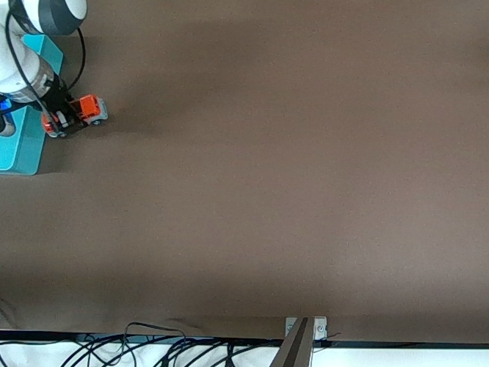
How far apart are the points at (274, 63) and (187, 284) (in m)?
0.525
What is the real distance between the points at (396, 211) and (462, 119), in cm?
26.6
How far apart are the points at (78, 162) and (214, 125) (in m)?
0.313
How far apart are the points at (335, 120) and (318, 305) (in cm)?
39.7
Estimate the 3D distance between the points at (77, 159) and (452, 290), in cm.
85.9
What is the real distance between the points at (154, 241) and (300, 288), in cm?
32.3
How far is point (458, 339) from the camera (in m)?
0.952
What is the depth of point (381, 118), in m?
1.101
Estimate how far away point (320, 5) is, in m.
1.195
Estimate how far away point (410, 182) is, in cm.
105.4
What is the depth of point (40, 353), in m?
0.953
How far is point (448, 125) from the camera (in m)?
1.095
